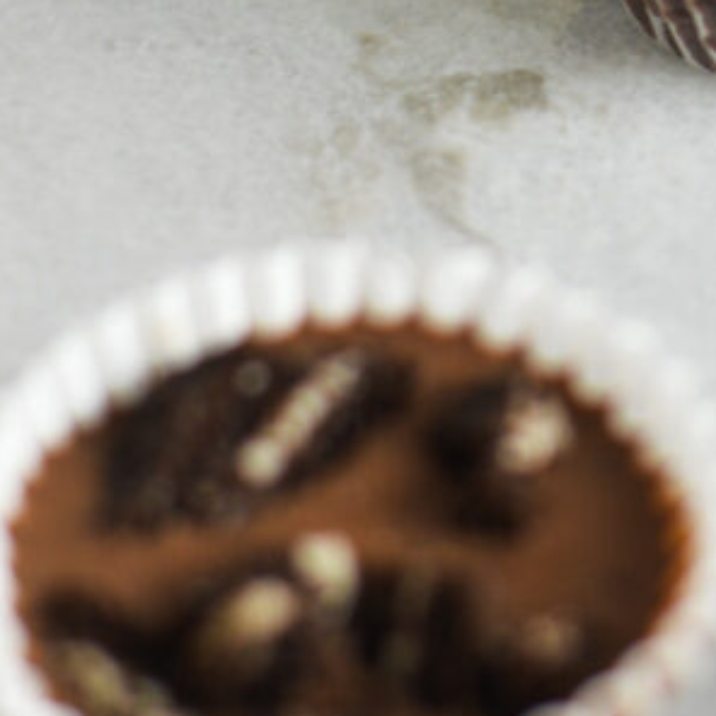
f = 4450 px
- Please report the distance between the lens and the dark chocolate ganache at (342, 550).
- 25.3 cm
